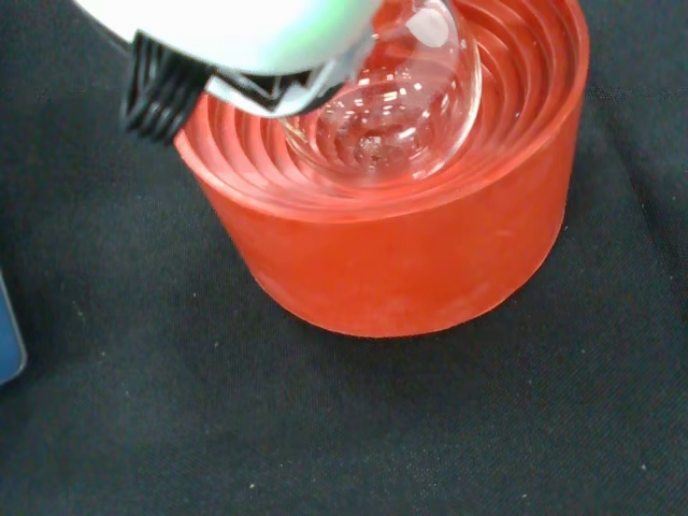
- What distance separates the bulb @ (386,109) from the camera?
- Roughly 0.148 metres
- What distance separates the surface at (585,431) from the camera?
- Roughly 0.147 metres
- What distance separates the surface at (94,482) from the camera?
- Roughly 0.158 metres
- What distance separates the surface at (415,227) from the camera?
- Roughly 0.128 metres
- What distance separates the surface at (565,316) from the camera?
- Roughly 0.161 metres
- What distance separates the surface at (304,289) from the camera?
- Roughly 0.152 metres
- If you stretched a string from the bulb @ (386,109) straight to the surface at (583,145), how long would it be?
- Roughly 0.069 metres
